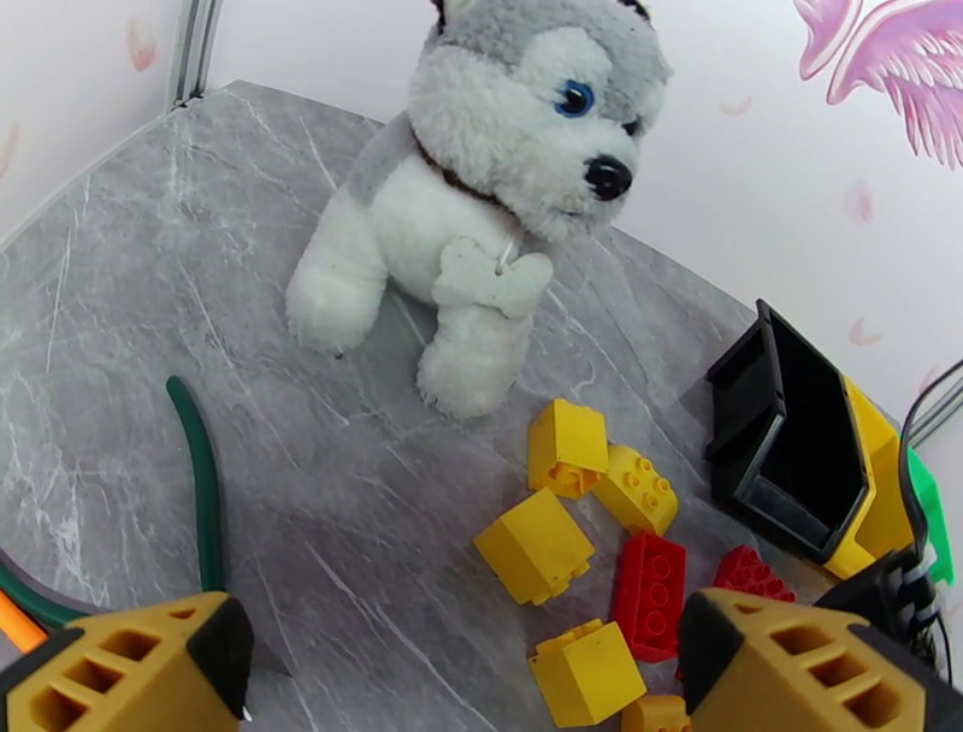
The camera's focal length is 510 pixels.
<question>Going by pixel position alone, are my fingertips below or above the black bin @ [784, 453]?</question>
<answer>Below.</answer>
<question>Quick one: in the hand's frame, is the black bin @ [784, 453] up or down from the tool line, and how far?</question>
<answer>Down 14.8 centimetres.</answer>
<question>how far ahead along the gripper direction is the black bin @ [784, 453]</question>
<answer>24.3 centimetres.</answer>
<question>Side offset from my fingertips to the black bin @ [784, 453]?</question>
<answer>Right 28.0 centimetres.</answer>
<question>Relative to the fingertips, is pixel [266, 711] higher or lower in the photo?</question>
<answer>Lower.</answer>
